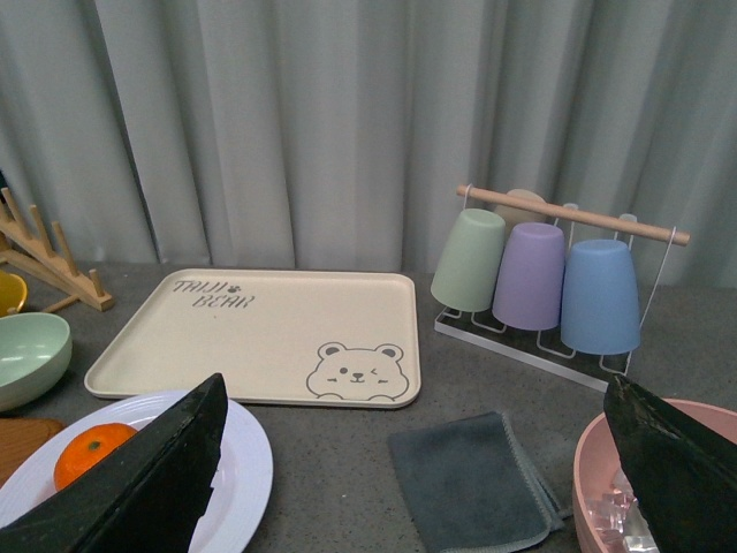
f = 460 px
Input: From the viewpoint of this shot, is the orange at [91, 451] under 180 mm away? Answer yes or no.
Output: no
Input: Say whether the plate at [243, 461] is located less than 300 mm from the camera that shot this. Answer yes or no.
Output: no
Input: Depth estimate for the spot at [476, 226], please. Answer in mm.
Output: The depth of the spot at [476, 226] is 506 mm.
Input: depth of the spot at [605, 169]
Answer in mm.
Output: From the viewpoint of this photo, the spot at [605, 169] is 651 mm away.
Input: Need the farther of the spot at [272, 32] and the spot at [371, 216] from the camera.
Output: Depth comparison of the spot at [272, 32] and the spot at [371, 216]: the farther is the spot at [371, 216].
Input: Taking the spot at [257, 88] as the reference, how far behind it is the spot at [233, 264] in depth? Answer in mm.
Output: In this image, the spot at [233, 264] is behind the spot at [257, 88] by roughly 164 mm.
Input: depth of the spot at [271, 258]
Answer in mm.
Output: In camera coordinates, the spot at [271, 258] has a depth of 747 mm.
